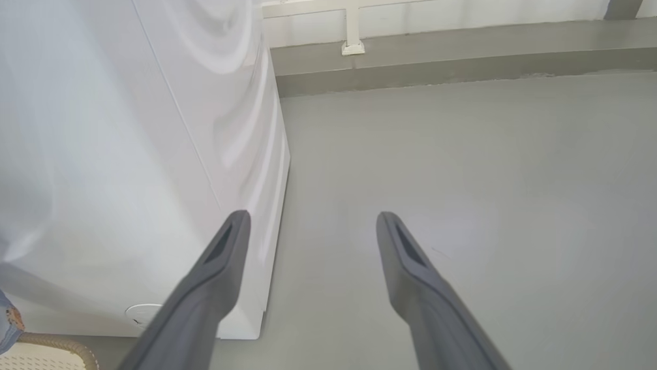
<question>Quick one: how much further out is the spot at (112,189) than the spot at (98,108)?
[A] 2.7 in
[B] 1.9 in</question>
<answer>B</answer>
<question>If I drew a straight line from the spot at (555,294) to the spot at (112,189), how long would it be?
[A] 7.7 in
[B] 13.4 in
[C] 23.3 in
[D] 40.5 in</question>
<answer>C</answer>
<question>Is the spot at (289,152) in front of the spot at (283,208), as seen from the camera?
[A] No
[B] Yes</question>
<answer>A</answer>
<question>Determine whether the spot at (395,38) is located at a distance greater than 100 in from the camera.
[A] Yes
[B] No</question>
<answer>B</answer>
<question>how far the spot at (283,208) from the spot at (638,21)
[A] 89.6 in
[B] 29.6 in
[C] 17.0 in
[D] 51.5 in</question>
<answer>D</answer>
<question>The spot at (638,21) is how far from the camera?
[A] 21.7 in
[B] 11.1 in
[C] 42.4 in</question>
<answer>C</answer>
